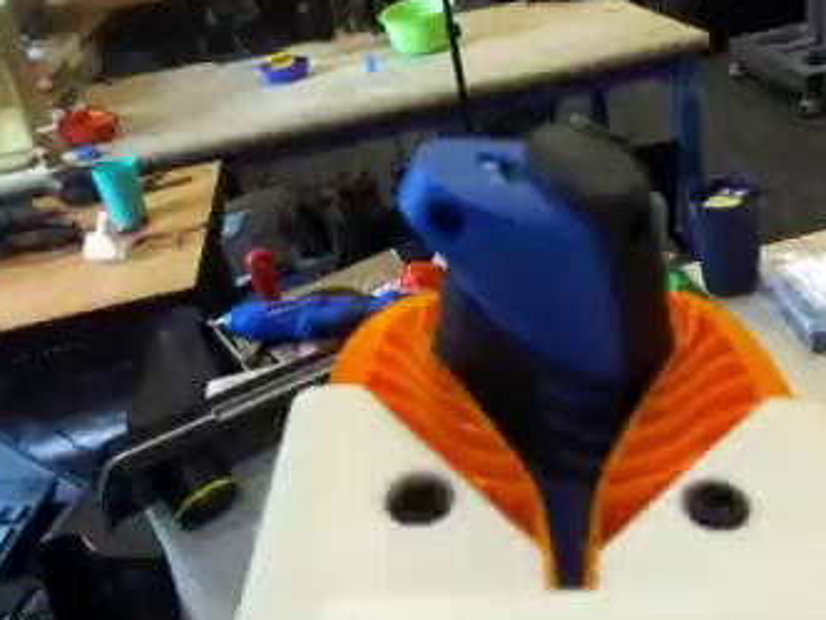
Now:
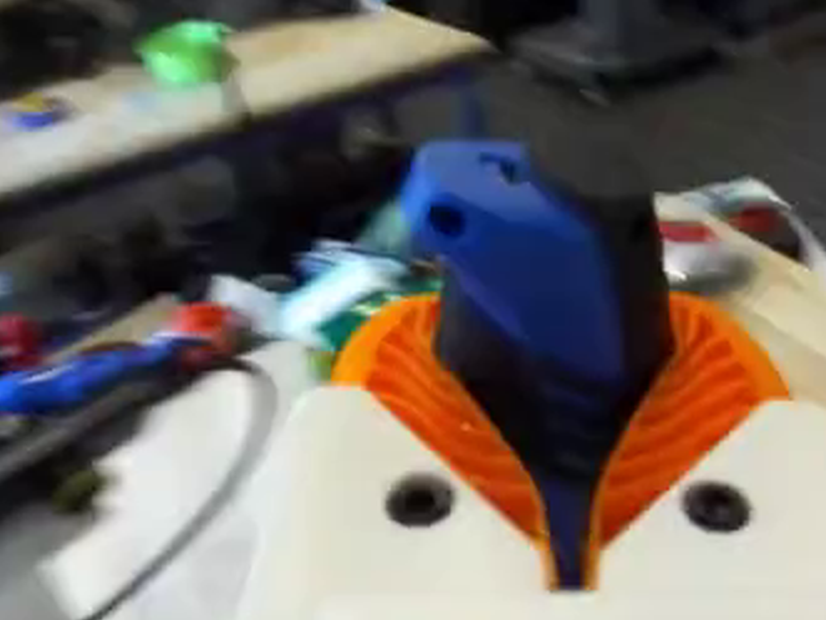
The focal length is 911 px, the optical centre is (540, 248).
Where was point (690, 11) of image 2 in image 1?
out of view
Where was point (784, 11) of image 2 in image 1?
out of view
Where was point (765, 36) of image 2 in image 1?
out of view
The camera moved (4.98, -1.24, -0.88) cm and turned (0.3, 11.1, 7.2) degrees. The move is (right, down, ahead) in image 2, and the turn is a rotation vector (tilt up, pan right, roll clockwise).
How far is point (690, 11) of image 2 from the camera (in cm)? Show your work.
In image 1: out of view, so can't triangulate
Depth ≈ 461.5 cm
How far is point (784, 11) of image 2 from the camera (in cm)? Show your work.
In image 1: out of view, so can't triangulate
Depth ≈ 458.8 cm
